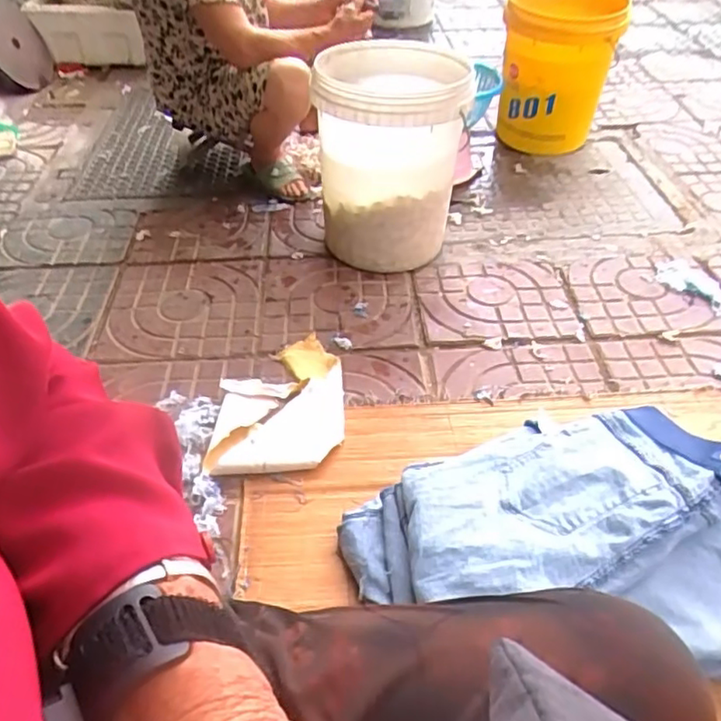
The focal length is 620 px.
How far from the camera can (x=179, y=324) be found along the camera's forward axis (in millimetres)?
1171

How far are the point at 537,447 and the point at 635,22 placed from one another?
2.102 metres

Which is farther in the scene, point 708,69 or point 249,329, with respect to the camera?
point 708,69

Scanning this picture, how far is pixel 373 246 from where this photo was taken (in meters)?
1.258

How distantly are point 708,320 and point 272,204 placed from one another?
94.8cm

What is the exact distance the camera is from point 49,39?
1.710 m

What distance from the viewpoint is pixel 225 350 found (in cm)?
114.3

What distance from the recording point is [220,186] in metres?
1.488

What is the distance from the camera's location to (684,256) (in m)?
1.293

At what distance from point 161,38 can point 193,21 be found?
0.099 m

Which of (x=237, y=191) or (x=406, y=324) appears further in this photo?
(x=237, y=191)

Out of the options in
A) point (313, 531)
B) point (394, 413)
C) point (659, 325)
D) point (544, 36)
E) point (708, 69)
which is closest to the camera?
point (313, 531)

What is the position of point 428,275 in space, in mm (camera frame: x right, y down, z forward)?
(142, -178, 1297)

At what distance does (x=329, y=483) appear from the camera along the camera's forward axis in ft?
3.056

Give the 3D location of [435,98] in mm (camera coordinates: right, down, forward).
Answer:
(127, -445, 1056)

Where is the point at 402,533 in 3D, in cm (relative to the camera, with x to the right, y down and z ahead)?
(5.4, 22.2, 79.7)

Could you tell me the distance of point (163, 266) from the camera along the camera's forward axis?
4.248 feet

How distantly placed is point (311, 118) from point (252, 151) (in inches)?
6.48

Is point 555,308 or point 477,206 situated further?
point 477,206

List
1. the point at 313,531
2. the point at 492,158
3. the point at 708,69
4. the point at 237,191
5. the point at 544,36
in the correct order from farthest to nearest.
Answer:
the point at 708,69
the point at 492,158
the point at 237,191
the point at 544,36
the point at 313,531

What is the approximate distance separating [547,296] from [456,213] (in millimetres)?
346

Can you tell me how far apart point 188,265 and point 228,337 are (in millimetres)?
234

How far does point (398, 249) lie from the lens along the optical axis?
1.267m
